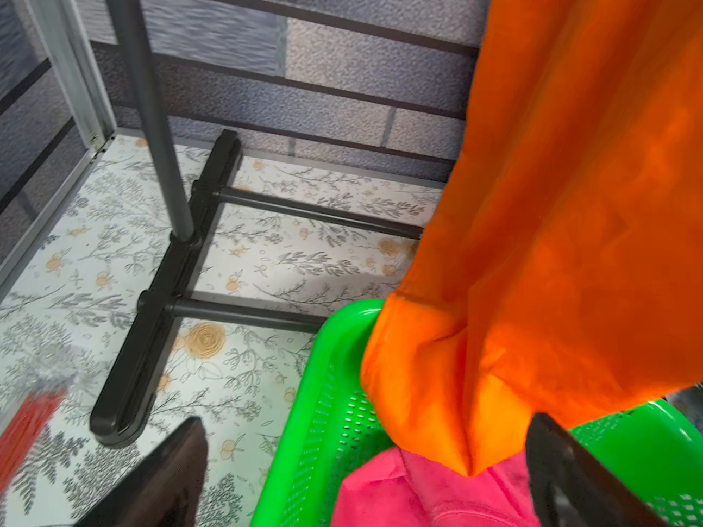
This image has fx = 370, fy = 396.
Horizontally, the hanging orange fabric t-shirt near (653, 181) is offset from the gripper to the right.
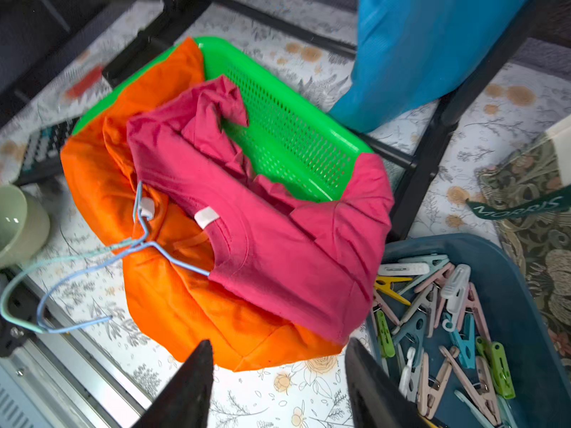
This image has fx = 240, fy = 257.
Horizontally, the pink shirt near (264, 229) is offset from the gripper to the left.
